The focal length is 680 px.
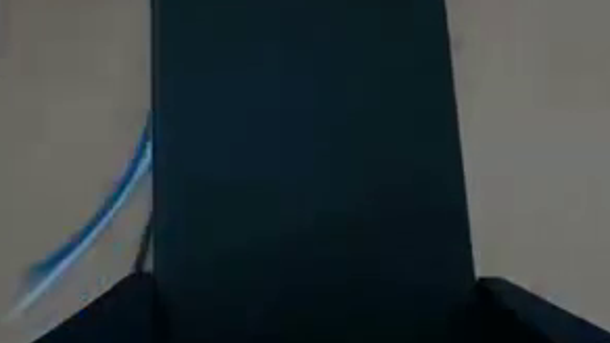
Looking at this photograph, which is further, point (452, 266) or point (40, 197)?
point (40, 197)

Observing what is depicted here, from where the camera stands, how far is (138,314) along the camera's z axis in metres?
0.086

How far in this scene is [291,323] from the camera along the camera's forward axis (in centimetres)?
9.5

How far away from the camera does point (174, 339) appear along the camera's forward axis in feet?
0.304

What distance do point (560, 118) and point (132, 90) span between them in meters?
0.141

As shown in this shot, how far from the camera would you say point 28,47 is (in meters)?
0.225

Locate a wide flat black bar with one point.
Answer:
[297,122]

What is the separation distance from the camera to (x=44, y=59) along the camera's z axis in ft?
0.738

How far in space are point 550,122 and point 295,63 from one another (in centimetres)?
14.7

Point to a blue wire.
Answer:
[90,226]

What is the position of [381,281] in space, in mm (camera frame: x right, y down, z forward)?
(11, 16, 97)

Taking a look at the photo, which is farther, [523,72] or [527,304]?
[523,72]

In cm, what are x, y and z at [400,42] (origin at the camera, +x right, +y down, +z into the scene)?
(1.4, -2.0, 10.7)

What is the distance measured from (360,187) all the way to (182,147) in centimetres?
2.7

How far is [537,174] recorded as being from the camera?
0.225 m

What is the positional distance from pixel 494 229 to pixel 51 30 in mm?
162

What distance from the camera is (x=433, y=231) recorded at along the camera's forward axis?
0.100m

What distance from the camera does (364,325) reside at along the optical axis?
96mm
